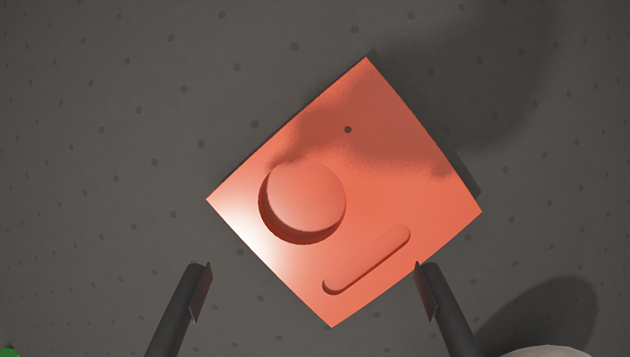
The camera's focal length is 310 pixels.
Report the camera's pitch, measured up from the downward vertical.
Approximately 10°
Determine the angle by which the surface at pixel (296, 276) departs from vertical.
Approximately 90°
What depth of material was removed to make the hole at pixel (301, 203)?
Approximately 0.01 m
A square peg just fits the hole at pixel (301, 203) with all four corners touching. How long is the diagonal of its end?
Approximately 0.05 m
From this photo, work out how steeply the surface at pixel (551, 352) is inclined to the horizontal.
Approximately 71°
